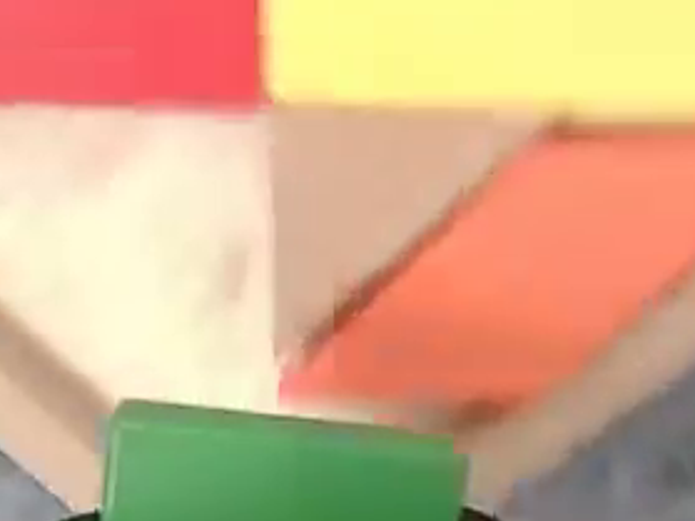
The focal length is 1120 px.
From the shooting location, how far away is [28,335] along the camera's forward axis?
0.157 metres

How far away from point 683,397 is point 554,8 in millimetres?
61

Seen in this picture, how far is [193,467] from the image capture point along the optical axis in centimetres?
11.8

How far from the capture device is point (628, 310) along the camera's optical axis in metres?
0.148

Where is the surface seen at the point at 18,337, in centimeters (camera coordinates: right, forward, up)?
(-4.6, 15.7, -1.1)

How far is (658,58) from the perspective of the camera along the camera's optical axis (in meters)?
0.137

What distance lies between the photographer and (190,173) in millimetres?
148

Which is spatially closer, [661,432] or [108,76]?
[108,76]

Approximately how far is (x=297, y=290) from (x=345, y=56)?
31 mm

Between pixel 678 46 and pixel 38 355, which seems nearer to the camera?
pixel 678 46

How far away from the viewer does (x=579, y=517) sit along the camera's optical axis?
0.171m

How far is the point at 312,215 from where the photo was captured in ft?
0.473

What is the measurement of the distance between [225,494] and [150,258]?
0.150 ft

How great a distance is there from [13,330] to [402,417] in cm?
5.6

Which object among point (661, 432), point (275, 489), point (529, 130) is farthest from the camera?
point (661, 432)

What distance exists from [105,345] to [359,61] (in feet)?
0.181

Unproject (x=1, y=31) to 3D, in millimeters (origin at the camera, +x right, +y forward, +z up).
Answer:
(-41, 135, 27)

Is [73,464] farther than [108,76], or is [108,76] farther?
[73,464]

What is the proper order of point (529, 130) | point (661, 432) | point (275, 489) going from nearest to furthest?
1. point (275, 489)
2. point (529, 130)
3. point (661, 432)

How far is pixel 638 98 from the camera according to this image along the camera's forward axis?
5.45 inches

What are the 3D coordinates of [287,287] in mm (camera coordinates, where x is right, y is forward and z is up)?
(-8, 149, -4)

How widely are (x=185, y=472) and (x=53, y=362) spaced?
48 mm

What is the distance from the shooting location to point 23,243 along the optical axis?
0.503 ft
